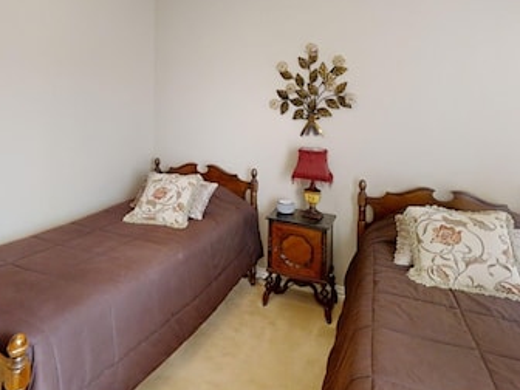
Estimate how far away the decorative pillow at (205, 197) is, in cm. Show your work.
Opposite edges: (209, 181), (191, 219)
True size ~ 33.5 cm
Apparent size = sqrt((209 - 191)**2 + (219 - 181)**2) = 42 px
Focal length ~ 370 px
Distance = focal length * true size / apparent size = 370 * 33.5 / 42 = 295.1 cm
